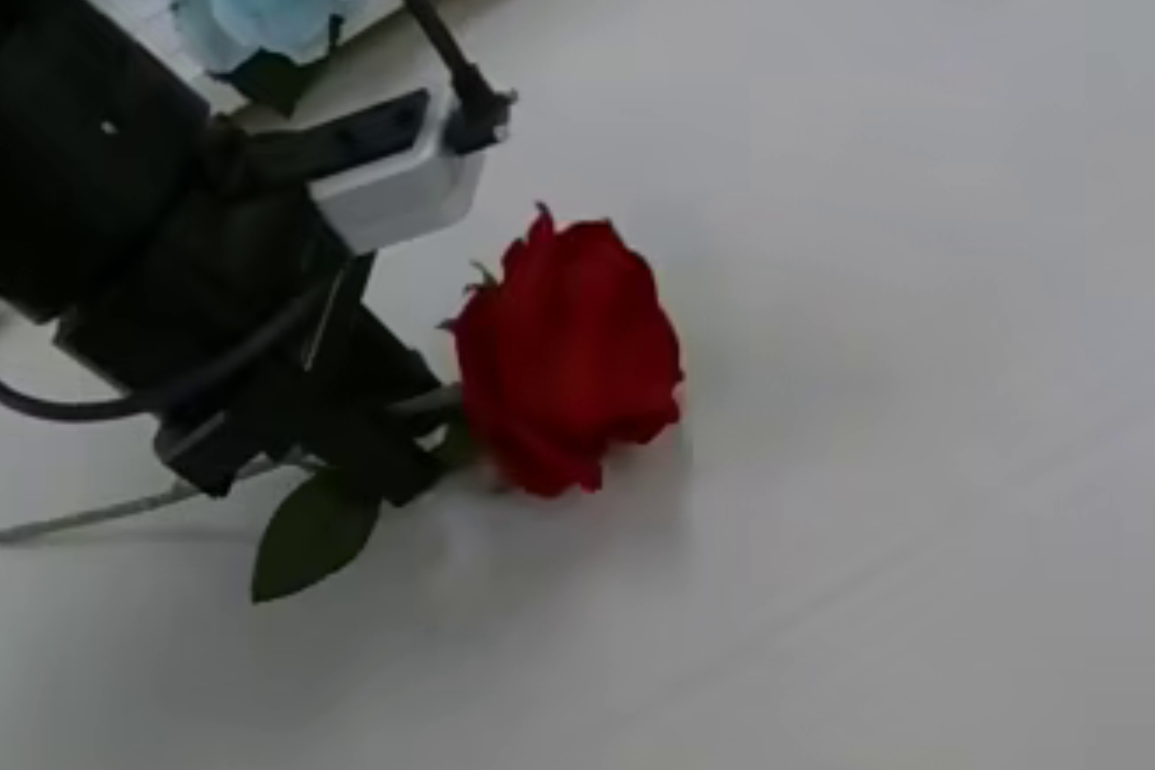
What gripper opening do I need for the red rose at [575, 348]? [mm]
roughly 74 millimeters
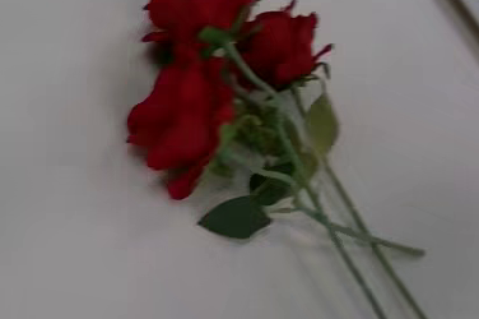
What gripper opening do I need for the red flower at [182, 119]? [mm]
roughly 53 millimeters
